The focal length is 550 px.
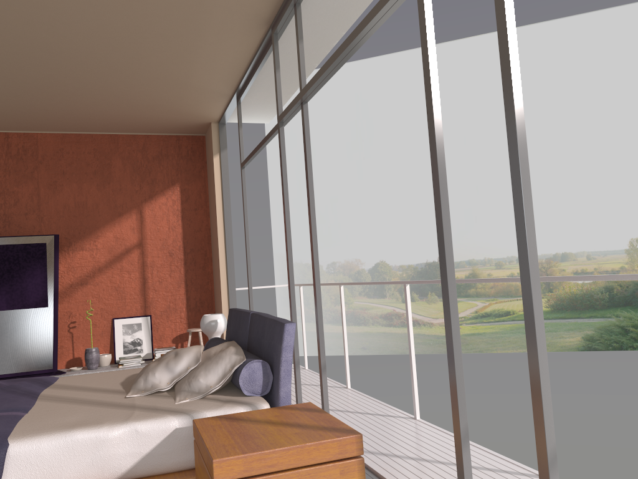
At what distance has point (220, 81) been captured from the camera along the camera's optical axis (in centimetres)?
550

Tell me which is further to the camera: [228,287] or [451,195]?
[451,195]

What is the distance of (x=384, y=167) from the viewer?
925 inches

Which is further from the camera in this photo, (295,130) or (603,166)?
(295,130)

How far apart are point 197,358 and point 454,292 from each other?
170 centimetres

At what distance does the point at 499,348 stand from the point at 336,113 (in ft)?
39.2

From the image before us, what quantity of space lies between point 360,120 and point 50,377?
21283mm

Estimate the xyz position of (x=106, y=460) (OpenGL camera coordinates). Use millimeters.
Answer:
(-937, -975, -2439)

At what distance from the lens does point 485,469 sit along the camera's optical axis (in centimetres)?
295

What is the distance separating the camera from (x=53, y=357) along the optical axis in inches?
243

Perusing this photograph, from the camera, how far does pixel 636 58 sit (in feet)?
66.6

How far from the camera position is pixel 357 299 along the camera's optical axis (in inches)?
933

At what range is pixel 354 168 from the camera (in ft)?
78.5

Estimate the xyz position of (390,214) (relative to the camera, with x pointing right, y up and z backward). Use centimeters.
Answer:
(304, 104, -2331)

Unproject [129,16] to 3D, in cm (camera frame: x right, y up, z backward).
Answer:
(-139, 164, -406)

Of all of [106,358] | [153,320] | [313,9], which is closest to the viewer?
[313,9]

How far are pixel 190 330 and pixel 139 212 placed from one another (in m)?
1.64

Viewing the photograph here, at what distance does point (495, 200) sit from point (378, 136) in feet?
18.2

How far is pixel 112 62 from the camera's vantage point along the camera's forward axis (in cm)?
486

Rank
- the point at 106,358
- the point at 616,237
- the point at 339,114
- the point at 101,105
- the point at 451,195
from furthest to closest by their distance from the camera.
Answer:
1. the point at 339,114
2. the point at 451,195
3. the point at 616,237
4. the point at 106,358
5. the point at 101,105

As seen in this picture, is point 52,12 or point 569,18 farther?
point 569,18

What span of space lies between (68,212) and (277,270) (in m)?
18.4

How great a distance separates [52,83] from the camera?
17.2ft
